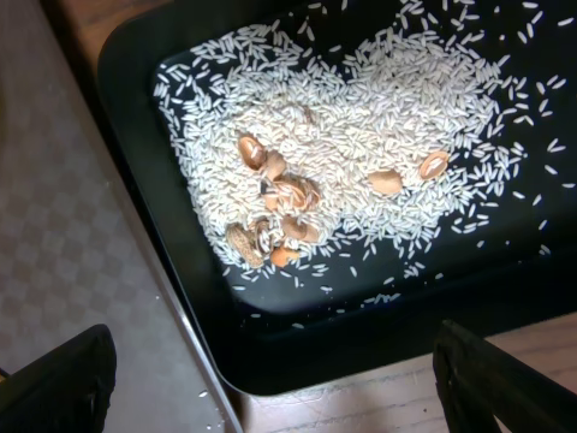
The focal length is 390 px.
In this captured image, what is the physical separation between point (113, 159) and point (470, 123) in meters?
0.189

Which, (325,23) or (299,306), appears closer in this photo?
(325,23)

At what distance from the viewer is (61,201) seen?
213mm

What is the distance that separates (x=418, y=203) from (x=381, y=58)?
7.8 cm

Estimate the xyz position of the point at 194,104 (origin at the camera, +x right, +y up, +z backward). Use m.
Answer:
(-0.050, 0.059, -0.201)

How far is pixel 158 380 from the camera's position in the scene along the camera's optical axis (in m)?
0.239

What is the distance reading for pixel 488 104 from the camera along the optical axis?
0.202 m

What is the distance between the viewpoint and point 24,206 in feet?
0.699

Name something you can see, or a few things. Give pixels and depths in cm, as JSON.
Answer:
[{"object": "black tray", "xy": [248, 350], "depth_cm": 22.5}]

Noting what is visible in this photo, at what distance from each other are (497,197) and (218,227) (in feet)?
0.497

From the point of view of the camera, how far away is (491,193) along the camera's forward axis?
0.700ft

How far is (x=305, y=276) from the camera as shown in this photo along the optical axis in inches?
8.80

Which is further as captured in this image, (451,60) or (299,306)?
(299,306)

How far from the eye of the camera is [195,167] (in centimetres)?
20.8

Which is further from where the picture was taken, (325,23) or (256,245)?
(256,245)

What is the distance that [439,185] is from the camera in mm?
211

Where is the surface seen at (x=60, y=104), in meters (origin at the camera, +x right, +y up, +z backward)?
(-0.122, 0.060, -0.201)

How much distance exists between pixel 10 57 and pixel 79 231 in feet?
0.324
